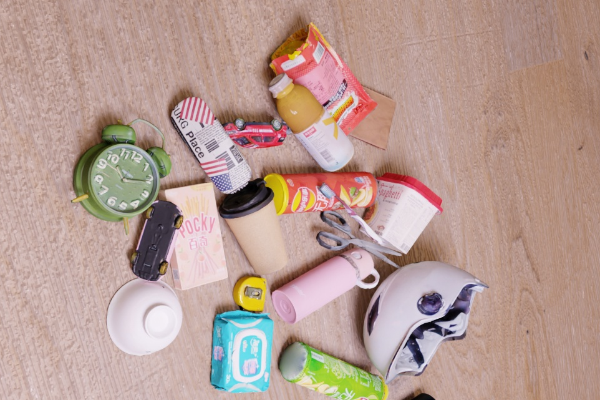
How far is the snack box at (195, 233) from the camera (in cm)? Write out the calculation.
Opposite edges: (185, 186), (200, 285)
Real size ≈ 15.8 cm
Size in pixels = √((200 - 185)² + (285 - 186)²) = 100 px
Focal length ≈ 570 px
Depth = focal length × real size / size in pixels = 570 × 15.8 / 100 = 90.1 cm
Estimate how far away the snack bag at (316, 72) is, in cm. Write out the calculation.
Opposite edges: (286, 39), (364, 117)
Real size ≈ 19.5 cm
Size in pixels = √((364 - 286)² + (117 - 39)²) = 110 px
Depth = focal length × real size / size in pixels = 570 × 19.5 / 110 = 101.0 cm
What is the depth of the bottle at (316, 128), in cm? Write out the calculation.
Opposite edges: (274, 77), (345, 165)
Real size ≈ 19.1 cm
Size in pixels = √((345 - 274)² + (165 - 77)²) = 113 px
Depth = focal length × real size / size in pixels = 570 × 19.1 / 113 = 96.3 cm
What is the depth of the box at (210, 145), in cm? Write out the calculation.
Opposite edges: (180, 101), (241, 189)
Real size ≈ 16.6 cm
Size in pixels = √((241 - 180)² + (189 - 101)²) = 107 px
Depth = focal length × real size / size in pixels = 570 × 16.6 / 107 = 88.4 cm
